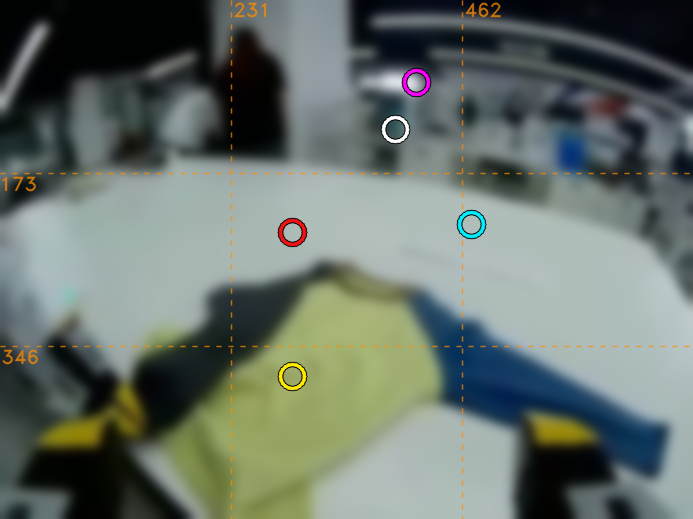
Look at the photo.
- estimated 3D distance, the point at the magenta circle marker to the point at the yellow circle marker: 5291 mm
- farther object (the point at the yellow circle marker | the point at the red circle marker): the point at the red circle marker
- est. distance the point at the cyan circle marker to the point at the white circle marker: 1888 mm
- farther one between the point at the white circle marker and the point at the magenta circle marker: the point at the magenta circle marker
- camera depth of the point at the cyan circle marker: 832 mm
